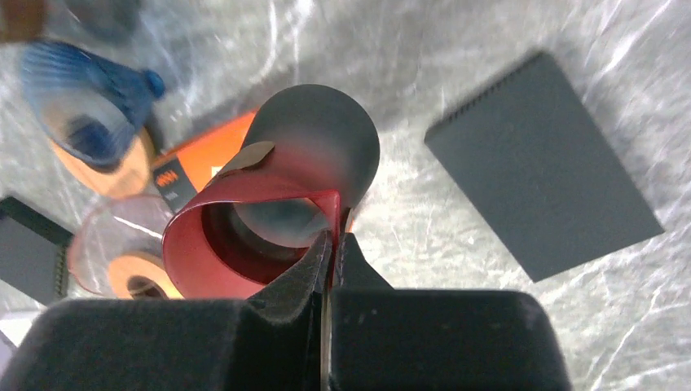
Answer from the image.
From the camera, how far is pixel column 519, row 195?
(1) 12.4 centimetres
(2) 58.1 centimetres
(3) 26.9 centimetres
3
From the camera, how far is pixel column 188, row 95?
(1) 33.0 centimetres
(2) 11.8 centimetres
(3) 19.7 centimetres
(4) 7.0 centimetres
1
From the camera, how far is pixel column 578, row 125?
(1) 11.3 centimetres
(2) 5.4 centimetres
(3) 23.6 centimetres
3
From the camera, how far is pixel column 152, row 189?
(1) 84.1 centimetres
(2) 39.2 centimetres
2
From the camera, how far is pixel column 436, row 273?
(1) 35.4 centimetres
(2) 50.2 centimetres
1
From the camera, how far is pixel column 486, row 281?
(1) 70.6 centimetres
(2) 49.3 centimetres
(3) 34.4 centimetres
3
